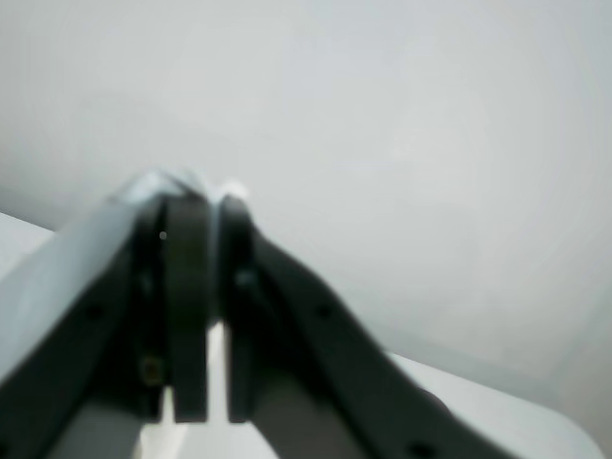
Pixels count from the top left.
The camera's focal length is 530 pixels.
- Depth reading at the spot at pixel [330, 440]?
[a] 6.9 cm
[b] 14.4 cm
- a
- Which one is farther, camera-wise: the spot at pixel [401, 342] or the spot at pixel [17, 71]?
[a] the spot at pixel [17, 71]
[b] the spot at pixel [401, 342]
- b
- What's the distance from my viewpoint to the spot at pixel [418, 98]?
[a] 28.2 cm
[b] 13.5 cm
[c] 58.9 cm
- c
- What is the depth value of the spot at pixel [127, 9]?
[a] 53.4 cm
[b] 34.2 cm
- a
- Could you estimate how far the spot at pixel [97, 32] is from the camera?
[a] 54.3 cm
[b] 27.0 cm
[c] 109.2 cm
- a
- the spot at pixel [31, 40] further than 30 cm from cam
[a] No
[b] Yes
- b
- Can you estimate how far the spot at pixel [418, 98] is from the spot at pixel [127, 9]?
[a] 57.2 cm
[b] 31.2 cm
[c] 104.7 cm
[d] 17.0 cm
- b
